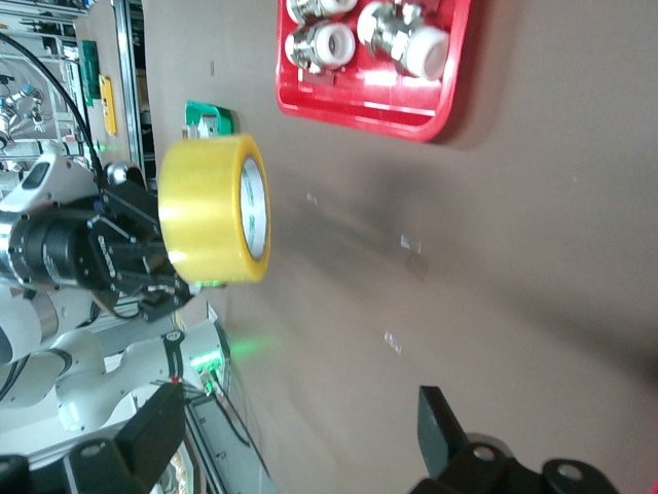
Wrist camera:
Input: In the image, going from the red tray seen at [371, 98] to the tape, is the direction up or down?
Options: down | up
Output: down
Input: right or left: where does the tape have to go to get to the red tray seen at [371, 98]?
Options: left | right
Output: right
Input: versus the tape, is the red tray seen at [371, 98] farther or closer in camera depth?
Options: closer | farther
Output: farther
